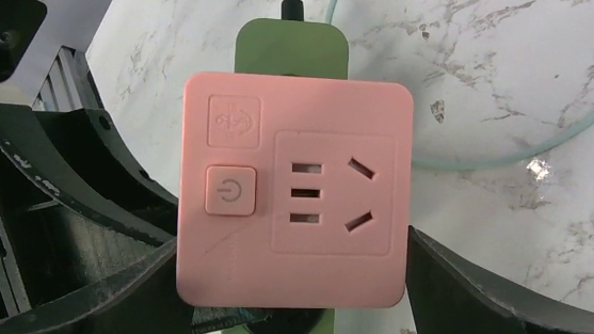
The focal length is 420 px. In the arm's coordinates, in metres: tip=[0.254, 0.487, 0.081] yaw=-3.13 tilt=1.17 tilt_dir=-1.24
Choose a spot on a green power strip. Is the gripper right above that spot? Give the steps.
Green power strip: pixel (288, 47)
Going straight down, the gripper lands at: (387, 245)
Gap right in the picture ~ -0.002 m
Gap up in the picture ~ 0.073 m
Picture right, in the arm's axes = (cos(yaw), sin(yaw)) = (cos(-3.13), sin(-3.13)) = (-1.000, -0.012)
Picture up, in the arm's axes = (-sin(yaw), cos(yaw)) = (0.012, -1.000)
Move = gap right * picture right + gap up * picture up = -0.002 * (-1.000, -0.012) + 0.073 * (0.012, -1.000) = (0.003, -0.073) m
Goal = tip + move = (0.254, 0.487) + (0.003, -0.073) = (0.257, 0.414) m
Distance to move = sqrt(0.003**2 + (-0.073)**2) = 0.073 m
Lined up (within 0.02 m)? 0.073 >= 0.02, so no
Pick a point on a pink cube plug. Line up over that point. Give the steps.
Pink cube plug: pixel (293, 191)
Going straight down, the gripper lands at: (387, 245)
Gap right in the picture ~ 0.025 m (measured parallel to the ground, though from here the point appears left of the landing spot)
Gap up in the picture ~ 0.009 m
Picture right, in the arm's axes = (cos(yaw), sin(yaw)) = (cos(-3.13), sin(-3.13)) = (-1.000, -0.012)
Picture up, in the arm's axes = (-sin(yaw), cos(yaw)) = (0.012, -1.000)
Move = gap right * picture right + gap up * picture up = 0.025 * (-1.000, -0.012) + 0.009 * (0.012, -1.000) = (-0.025, -0.009) m
Goal = tip + move = (0.254, 0.487) + (-0.025, -0.009) = (0.229, 0.478) m
Distance to move = sqrt((-0.025)**2 + (-0.009)**2) = 0.027 m
Lined up already (within 0.02 m)? 0.027 >= 0.02, so no
